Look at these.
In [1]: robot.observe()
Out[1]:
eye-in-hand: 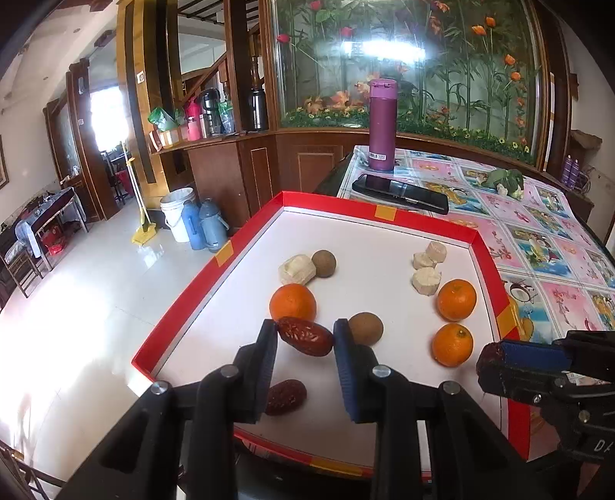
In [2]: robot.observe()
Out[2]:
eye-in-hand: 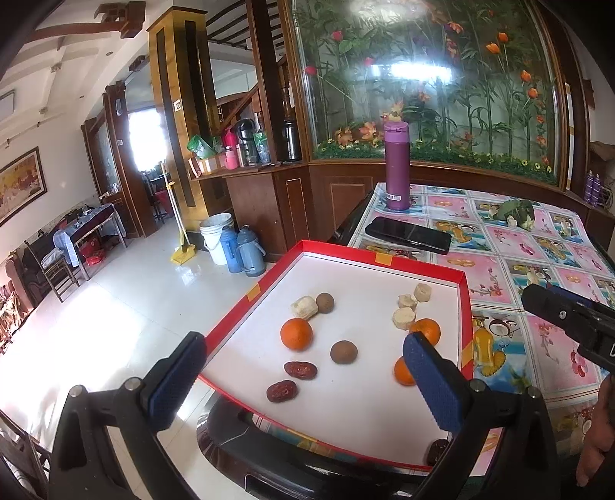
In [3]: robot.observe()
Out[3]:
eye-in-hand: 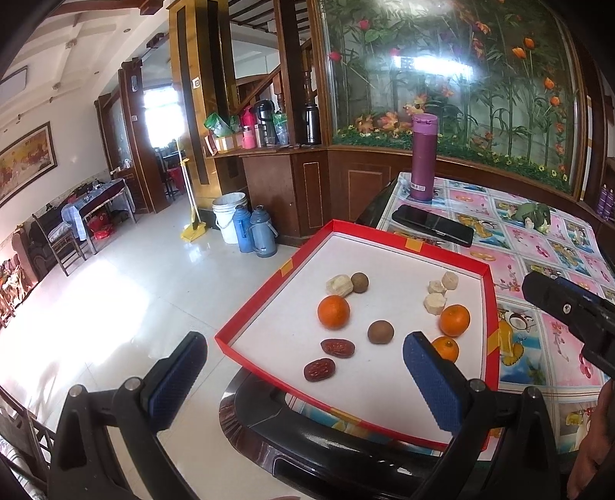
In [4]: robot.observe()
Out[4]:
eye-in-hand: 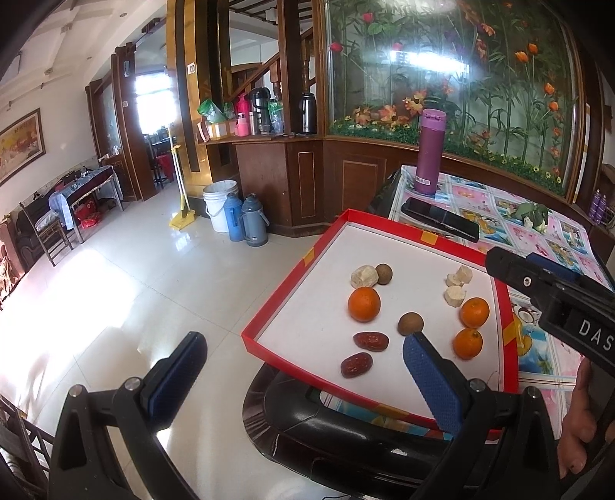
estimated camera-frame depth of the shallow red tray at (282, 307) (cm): 24.4
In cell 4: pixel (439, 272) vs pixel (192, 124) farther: pixel (192, 124)
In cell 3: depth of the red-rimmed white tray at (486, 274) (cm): 27.1
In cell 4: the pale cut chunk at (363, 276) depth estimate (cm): 25.1
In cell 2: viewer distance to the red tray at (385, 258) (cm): 33.7
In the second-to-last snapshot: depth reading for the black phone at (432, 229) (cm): 40.3
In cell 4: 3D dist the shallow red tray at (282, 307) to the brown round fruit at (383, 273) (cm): 12.1
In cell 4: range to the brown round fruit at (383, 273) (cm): 26.4
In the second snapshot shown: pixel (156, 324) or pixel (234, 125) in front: pixel (156, 324)
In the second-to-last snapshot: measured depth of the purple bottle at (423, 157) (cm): 50.2
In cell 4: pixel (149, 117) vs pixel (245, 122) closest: pixel (245, 122)
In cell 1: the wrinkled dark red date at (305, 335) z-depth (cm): 11.6
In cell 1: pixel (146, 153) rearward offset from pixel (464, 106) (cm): 54.6
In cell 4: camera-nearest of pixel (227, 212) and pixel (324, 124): pixel (324, 124)
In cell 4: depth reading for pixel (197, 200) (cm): 210.9
